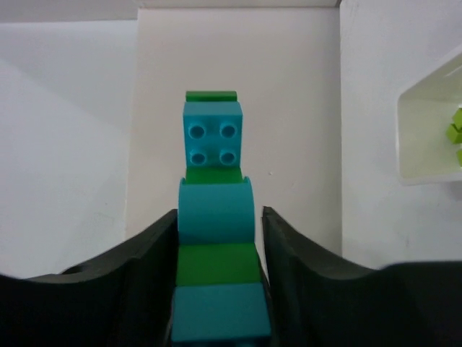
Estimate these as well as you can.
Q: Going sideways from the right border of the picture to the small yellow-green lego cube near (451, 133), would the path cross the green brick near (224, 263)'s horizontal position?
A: no
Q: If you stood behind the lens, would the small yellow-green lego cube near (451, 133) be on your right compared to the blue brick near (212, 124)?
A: yes
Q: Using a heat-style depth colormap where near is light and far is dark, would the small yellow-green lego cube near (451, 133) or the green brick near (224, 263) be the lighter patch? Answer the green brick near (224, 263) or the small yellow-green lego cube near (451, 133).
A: the green brick
